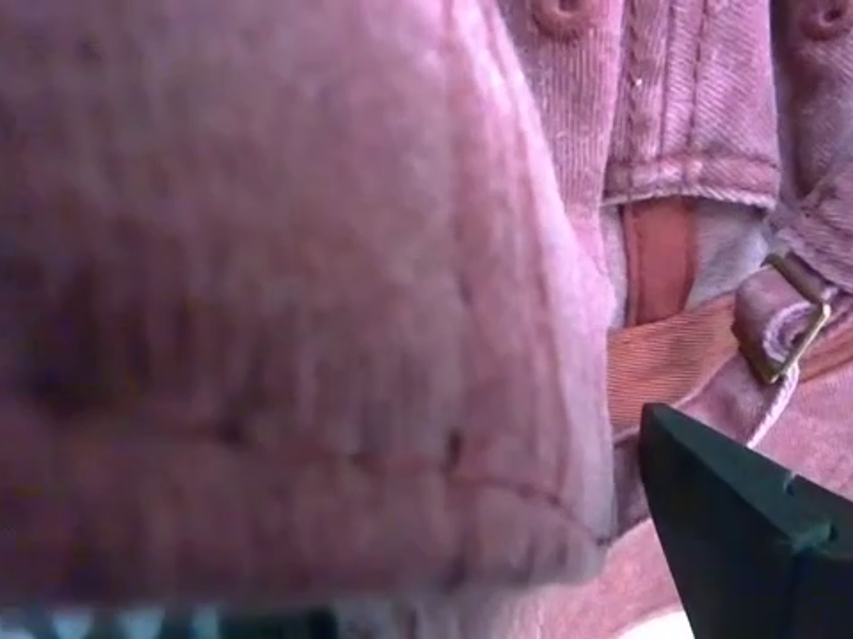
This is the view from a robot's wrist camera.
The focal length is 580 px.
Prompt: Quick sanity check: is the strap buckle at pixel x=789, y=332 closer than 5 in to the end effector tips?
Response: Yes.

